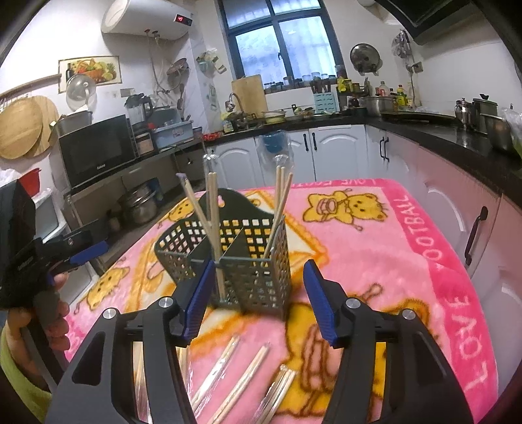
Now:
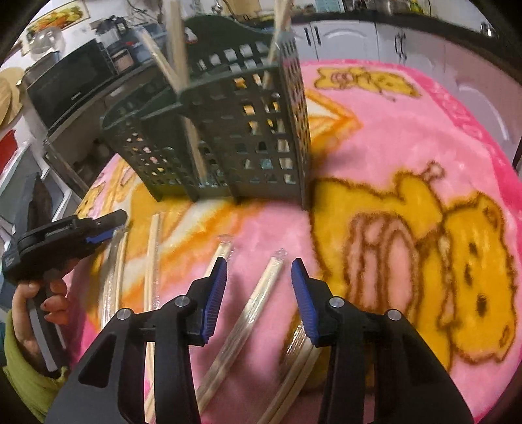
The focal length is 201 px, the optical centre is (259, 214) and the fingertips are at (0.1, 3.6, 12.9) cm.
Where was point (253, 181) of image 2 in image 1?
[253, 304]
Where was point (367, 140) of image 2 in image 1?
[331, 272]
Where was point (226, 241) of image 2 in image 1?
[236, 336]
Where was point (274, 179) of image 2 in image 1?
[265, 304]
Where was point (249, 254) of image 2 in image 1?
[249, 344]
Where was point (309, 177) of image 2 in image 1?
[287, 301]
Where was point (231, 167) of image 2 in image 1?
[242, 296]
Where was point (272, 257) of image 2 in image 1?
[262, 346]
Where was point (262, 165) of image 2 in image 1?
[259, 297]
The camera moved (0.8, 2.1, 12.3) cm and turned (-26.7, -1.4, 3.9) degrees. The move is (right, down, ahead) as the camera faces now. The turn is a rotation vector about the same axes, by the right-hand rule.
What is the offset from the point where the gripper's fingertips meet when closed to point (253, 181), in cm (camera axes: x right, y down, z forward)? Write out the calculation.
In image 1: (253, 304)
Lens distortion: too large to triangulate
Depth by eye ≈ 15.4 cm
Right of the camera = (x - centre x) * depth / focal length = (253 - 259) * 15.4 / 201 = -0.5 cm
Down from the camera = (y - centre y) * depth / focal length = (181 - 214) * 15.4 / 201 = -2.5 cm
From the fingertips = (right, down, depth) - fingertips = (-0.5, -2.5, 15.4) - (0.1, 3.6, 12.9) = (-0.6, -6.1, 2.5) cm
Is that point where the fingertips would close? no
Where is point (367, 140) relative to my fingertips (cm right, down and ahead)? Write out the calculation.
In image 1: (331, 272)
Lens distortion: too large to triangulate
Depth by eye ≈ 17.8 cm
Right of the camera ≈ 11.4 cm
Down from the camera ≈ -7.8 cm
From the fingertips = (right, down, depth) - fingertips = (11.4, -7.8, 17.8) - (0.1, 3.6, 12.9) = (11.3, -11.4, 4.9) cm
Is that point where the fingertips would close? no
